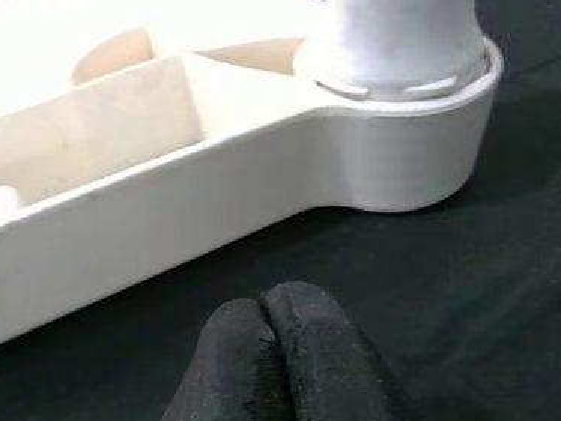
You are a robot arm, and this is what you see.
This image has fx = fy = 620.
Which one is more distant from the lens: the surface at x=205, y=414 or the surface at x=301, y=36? surface at x=301, y=36
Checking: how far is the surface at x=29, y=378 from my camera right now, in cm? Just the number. 15.0
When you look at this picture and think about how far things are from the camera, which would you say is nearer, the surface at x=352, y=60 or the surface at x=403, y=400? surface at x=403, y=400
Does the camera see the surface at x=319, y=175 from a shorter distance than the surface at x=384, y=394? no
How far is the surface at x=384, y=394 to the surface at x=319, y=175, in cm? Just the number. 11.1
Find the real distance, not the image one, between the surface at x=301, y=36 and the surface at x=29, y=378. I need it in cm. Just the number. 12.4
